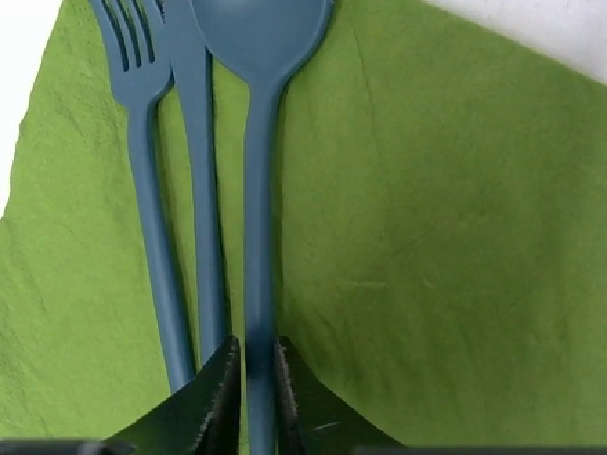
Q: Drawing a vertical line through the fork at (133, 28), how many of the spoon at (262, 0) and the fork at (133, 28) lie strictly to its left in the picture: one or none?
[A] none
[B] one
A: [A]
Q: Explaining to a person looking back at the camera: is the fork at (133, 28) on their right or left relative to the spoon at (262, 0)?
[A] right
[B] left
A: [A]
